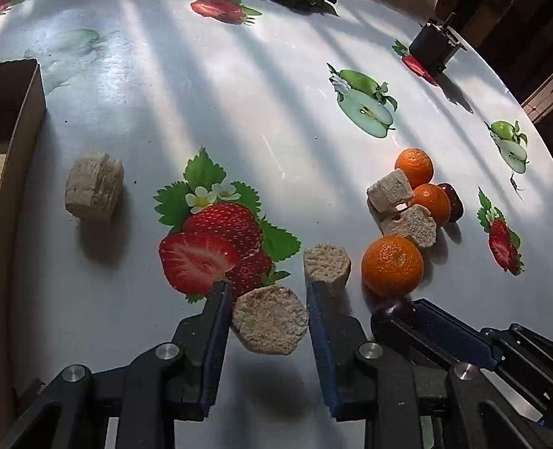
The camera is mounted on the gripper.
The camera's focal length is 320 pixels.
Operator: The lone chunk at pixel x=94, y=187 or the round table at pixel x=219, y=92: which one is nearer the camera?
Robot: lone chunk
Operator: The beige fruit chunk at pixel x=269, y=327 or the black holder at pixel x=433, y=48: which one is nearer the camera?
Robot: beige fruit chunk
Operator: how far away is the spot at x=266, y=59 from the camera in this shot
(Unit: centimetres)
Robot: 24.4
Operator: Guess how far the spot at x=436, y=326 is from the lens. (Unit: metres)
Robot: 0.146
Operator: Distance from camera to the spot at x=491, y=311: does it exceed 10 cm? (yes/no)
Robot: yes
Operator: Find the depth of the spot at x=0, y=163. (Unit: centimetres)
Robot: 13.0
